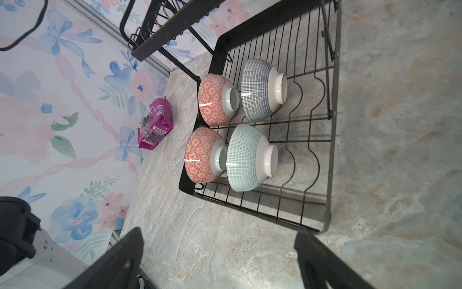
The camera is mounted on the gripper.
> If the image were cropped to keep only x < width / 2, would the purple snack packet at x=156, y=121 be cut out?
Options: no | yes
no
> If I poke the purple snack packet at x=156, y=121 on its right side, will it slide toward the centre of the photo?
Options: yes | no
no
